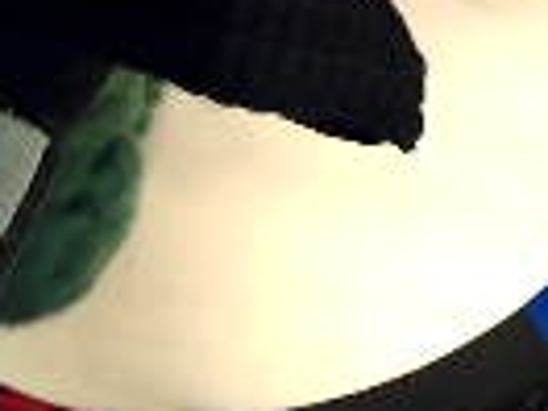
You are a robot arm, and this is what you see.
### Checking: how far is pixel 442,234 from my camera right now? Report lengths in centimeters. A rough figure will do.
14

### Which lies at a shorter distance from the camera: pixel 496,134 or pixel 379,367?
pixel 496,134

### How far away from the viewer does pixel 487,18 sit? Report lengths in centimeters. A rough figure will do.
10

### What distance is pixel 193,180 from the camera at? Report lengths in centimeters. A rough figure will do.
12

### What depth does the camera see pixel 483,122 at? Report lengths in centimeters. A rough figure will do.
12

